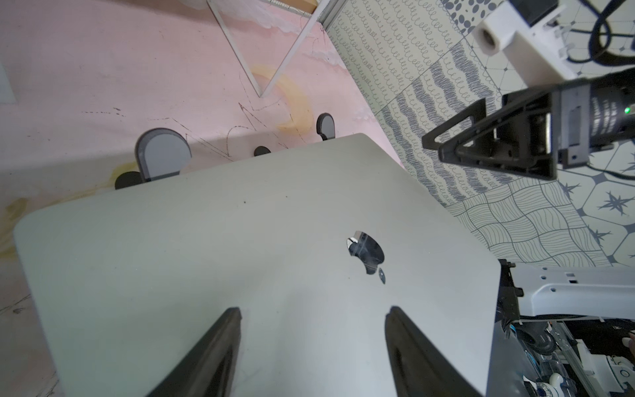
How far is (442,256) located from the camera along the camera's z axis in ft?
0.711

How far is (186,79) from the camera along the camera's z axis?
0.317 meters

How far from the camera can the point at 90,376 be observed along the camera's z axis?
0.247 ft

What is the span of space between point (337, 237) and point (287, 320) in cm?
6.8

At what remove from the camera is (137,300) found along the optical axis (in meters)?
0.092

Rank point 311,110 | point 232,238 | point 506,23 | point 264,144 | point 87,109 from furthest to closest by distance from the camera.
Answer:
point 311,110 > point 264,144 > point 87,109 > point 506,23 > point 232,238

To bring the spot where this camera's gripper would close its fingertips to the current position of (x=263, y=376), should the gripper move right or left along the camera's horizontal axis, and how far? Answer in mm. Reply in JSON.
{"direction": "left", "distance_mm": 22}

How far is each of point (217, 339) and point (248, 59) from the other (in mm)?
453

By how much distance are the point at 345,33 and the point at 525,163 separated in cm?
73.0

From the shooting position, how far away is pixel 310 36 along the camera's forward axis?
0.614 metres

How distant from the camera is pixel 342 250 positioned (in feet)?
0.529

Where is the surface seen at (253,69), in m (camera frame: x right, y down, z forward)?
(-0.113, -0.217, 0.414)

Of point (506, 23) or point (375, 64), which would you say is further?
point (375, 64)

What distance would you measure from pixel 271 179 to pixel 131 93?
22.8 cm

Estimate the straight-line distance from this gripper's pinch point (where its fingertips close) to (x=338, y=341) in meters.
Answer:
0.037

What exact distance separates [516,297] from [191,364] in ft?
1.457

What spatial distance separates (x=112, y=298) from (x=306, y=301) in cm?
8.6

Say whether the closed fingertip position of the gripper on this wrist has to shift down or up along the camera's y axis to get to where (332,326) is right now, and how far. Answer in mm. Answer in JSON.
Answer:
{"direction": "down", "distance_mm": 19}

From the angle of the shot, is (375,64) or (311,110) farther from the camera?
(375,64)

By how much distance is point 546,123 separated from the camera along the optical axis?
0.545ft

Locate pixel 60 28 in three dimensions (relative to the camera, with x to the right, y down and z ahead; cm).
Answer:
(-27.8, -16.9, 24.3)

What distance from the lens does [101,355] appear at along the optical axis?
7.9 centimetres

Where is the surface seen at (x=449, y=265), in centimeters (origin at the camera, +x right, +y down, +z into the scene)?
(12.9, 6.4, 21.1)

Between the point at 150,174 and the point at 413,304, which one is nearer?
the point at 150,174

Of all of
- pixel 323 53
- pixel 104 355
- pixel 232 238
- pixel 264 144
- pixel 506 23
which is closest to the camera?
pixel 104 355

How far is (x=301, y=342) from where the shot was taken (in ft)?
0.365

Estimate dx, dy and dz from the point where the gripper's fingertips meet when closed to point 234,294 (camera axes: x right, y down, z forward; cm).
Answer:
(-3.9, -0.4, 1.5)
